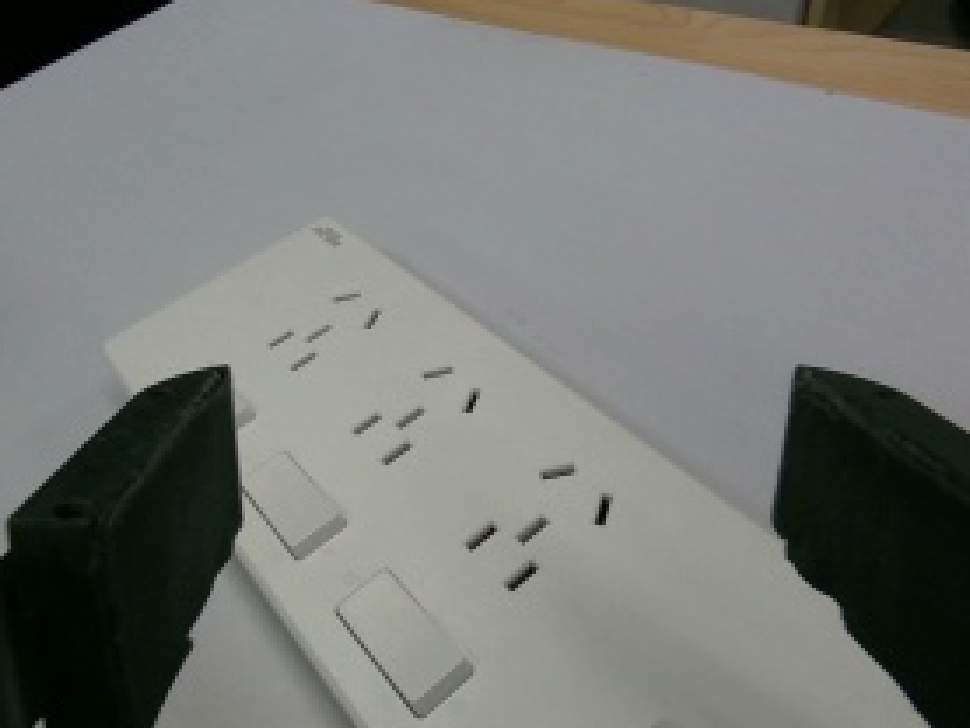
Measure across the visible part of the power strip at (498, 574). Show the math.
Actual size ≈ 8.4 cm
Opposite edges: (337, 700), (655, 453)
Apparent size = √((655 − 337)² + (700 − 453)²) = 403 px
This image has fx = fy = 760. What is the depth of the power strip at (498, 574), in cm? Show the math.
Depth = focal length × actual size ÷ apparent size = 760 × 8.4 ÷ 403 = 15.8 cm
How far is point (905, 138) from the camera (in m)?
0.272
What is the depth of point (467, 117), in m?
0.335
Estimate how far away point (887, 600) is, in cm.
7.9
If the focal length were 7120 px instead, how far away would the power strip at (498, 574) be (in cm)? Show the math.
Depth = focal length × actual size ÷ apparent size = 7120 × 8.4 ÷ 403 = 148.4 cm
